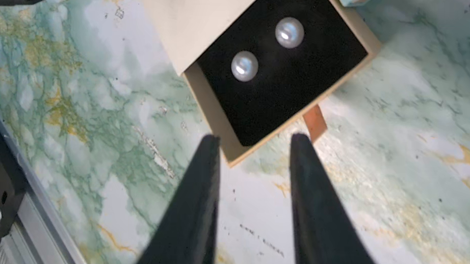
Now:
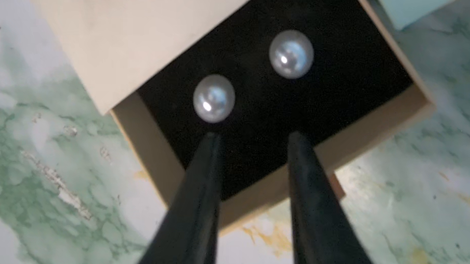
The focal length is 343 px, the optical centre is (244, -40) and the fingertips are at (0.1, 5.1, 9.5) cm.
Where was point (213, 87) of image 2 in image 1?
[243, 58]
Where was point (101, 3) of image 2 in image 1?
[179, 6]
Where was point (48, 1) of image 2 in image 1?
[151, 7]
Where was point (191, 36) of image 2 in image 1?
[227, 22]
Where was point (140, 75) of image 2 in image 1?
[199, 50]
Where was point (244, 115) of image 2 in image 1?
[264, 77]
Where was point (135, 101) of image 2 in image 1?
[196, 68]
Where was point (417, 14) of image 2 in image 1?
out of view
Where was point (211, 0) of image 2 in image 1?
out of view
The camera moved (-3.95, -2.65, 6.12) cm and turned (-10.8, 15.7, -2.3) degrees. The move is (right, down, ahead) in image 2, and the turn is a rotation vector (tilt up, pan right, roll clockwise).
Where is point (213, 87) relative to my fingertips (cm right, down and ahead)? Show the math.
In image 1: (243, 58)
Lens distortion: small
Corrected for the turn = (243, 58) rotated by (10.8, -15.7, 2.3) degrees = (145, -9)
Parallax in y = -9 − 87 = -96 px
Pixels from centre = -9 − (-40) = 31 px
Depth = (focal length × move down − pixels from centre × move ahead) ÷ parallax = (343 × (-2.65) − 31 × 6.12) ÷ (-96) = (-908.95 − 189.72) ÷ (-96) = -1098.67 ÷ (-96) = 11.4 cm
Right of the camera ≈ -1.0 cm
Down from the camera ≈ 4.0 cm
From the fingertips = (right, down, depth) − fingertips = (-1.0, 4.0, 11.4) − (0.1, 5.1, 9.5) = (-1.1, -1.1, 1.9) cm
If I closed now, would that point be between the fingertips? no
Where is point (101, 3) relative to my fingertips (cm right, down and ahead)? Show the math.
In image 1: (179, 6)
Lens distortion: small
Corrected for the turn = (179, 6) rotated by (10.8, -15.7, 2.3) degrees = (73, -63)
Parallax in y = -63 − 3 = -66 px
Pixels from centre = -63 − (-40) = -23 px
Depth = (focal length × move down − pixels from centre × move ahead) ÷ parallax = (343 × (-2.65) − (-23) × 6.12) ÷ (-66) = (-908.95 − (-140.76)) ÷ (-66) = -768.19 ÷ (-66) = 11.6 cm
Right of the camera = (x − centre x) × depth ÷ focal length = (101 − 244) × 11.6 ÷ 343 = -4.8 cm
Down from the camera = (y − centre y) × depth ÷ focal length = (3 − (-40)) × 11.6 ÷ 343 = 1.5 cm
From the fingertips = (right, down, depth) − fingertips = (-4.8, 1.5, 11.6) − (0.1, 5.1, 9.5) = (-4.9, -3.6, 2.1) cm
If I closed now, would that point be between the fingertips? no
